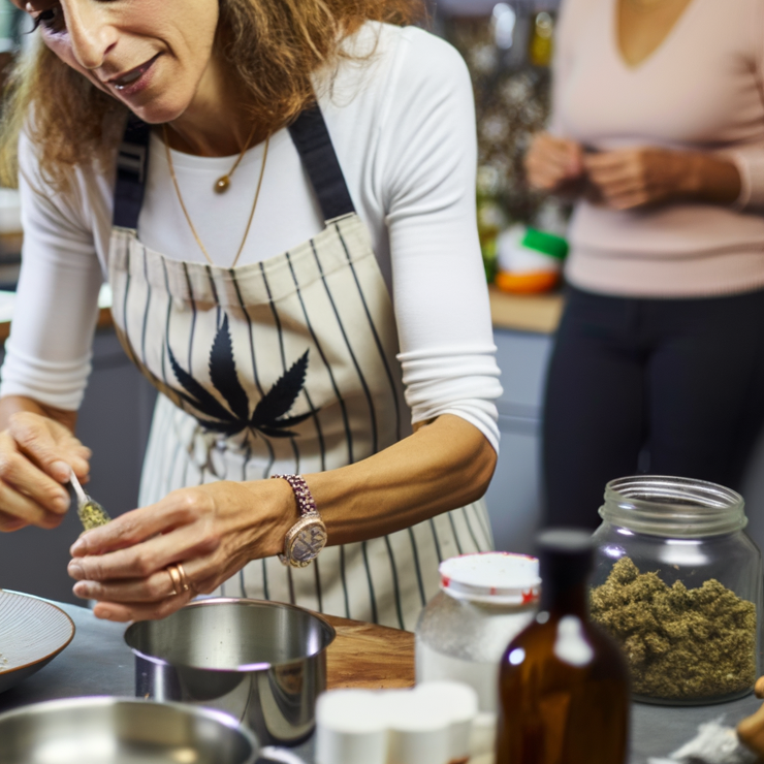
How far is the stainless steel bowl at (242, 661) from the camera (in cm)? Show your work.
Opposite edges: (124, 635), (335, 635)
Physical size ≈ 13.3 cm
Apparent size = 335 - 124 = 211 px
Focal length ≈ 1250 px
Distance = focal length * physical size / apparent size = 1250 * 13.3 / 211 = 78.8 cm
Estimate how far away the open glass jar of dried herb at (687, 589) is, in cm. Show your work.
Opposite edges: (677, 476), (677, 704)
Physical size ≈ 15.9 cm
Apparent size = 704 - 476 = 228 px
Distance = focal length * physical size / apparent size = 1250 * 15.9 / 228 = 87.2 cm
